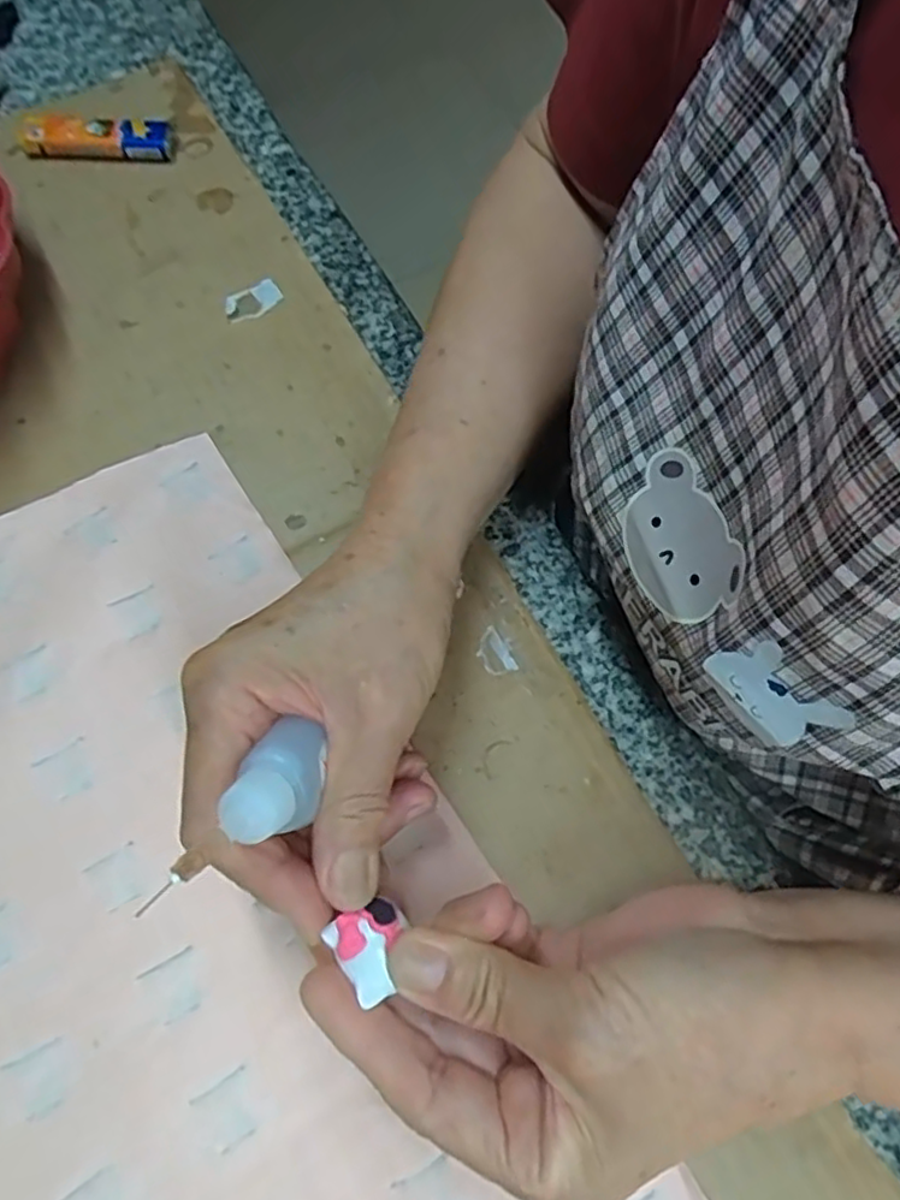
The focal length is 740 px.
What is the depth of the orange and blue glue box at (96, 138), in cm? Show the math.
Edges: (17, 135), (176, 141)
Physical size ≈ 8.4 cm
Size in the image = sqrt((176 - 17)^2 + (141 - 135)^2) = 159 px
Depth = focal length * physical size / size in the image = 740 * 8.4 / 159 = 39.1 cm
